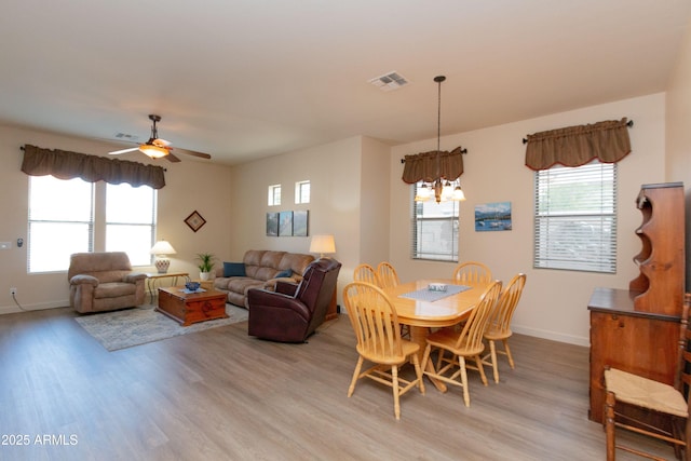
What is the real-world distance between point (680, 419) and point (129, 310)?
265 inches

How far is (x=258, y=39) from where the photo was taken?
269 centimetres

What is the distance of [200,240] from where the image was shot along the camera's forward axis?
7.54 metres

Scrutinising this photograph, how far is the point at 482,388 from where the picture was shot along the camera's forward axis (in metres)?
2.89

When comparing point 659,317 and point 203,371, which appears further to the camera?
point 203,371

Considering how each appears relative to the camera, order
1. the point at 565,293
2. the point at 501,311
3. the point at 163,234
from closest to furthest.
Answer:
the point at 501,311
the point at 565,293
the point at 163,234

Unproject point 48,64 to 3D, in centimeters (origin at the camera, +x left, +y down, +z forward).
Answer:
(286, -160, 314)

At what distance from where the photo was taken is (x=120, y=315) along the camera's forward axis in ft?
16.9

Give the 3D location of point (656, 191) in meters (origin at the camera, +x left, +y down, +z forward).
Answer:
(-2.16, -0.27, 2.26)

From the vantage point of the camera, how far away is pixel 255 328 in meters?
4.10

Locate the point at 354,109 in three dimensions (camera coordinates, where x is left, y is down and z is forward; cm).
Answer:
(-12, -156, 421)

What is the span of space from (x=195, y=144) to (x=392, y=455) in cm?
585

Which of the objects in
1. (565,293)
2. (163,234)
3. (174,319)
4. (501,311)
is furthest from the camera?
(163,234)

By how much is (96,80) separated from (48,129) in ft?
9.03

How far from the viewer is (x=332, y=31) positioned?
8.48 ft

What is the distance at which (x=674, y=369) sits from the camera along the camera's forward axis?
2180 millimetres

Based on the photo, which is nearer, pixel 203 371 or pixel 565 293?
pixel 203 371

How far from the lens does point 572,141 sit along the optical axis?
4031 millimetres

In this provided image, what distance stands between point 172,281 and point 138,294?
147 centimetres

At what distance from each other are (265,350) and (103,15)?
3384 mm

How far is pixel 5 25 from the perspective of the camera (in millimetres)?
2549

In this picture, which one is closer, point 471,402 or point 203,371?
point 471,402

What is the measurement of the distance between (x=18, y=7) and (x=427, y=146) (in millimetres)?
4843
